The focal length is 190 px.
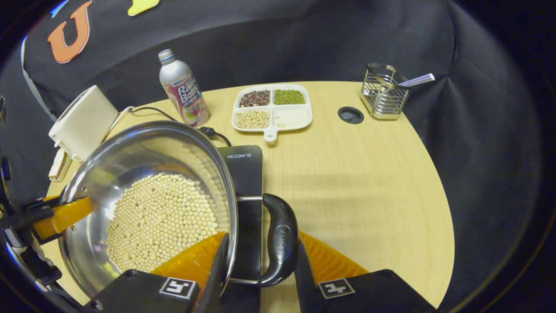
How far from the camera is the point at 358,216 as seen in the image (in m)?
0.23

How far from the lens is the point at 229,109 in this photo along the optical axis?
400mm

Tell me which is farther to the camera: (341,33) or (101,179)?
(341,33)

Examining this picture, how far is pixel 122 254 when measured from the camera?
0.474ft

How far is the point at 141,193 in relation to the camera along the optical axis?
20.0 cm

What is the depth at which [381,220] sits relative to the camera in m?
0.22

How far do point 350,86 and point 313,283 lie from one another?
45.9cm

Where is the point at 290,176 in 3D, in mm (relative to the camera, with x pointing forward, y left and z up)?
(275, -19, -34)

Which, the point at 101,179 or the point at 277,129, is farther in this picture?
the point at 277,129

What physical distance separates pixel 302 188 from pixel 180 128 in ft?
0.59

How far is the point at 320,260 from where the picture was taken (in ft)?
0.31

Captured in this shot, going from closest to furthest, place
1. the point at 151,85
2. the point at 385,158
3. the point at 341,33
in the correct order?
1. the point at 385,158
2. the point at 341,33
3. the point at 151,85

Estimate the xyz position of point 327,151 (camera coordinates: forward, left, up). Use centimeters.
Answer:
(29.7, -8.0, 0.9)

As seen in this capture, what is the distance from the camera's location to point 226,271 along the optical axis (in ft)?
0.30

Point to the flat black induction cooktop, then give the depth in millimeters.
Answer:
(246,172), 233 millimeters

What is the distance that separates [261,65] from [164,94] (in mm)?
352

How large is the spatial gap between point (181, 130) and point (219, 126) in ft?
0.65

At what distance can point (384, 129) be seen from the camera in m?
0.32
